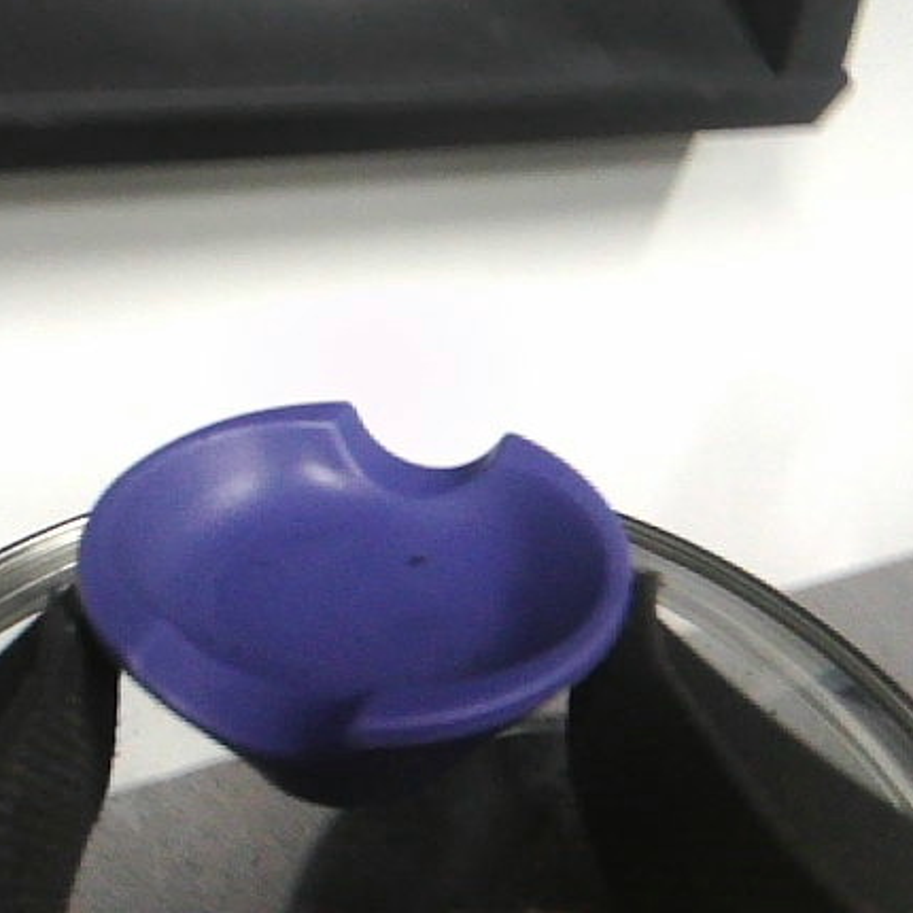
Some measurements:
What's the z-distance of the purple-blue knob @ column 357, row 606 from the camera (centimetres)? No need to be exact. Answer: around 12 cm
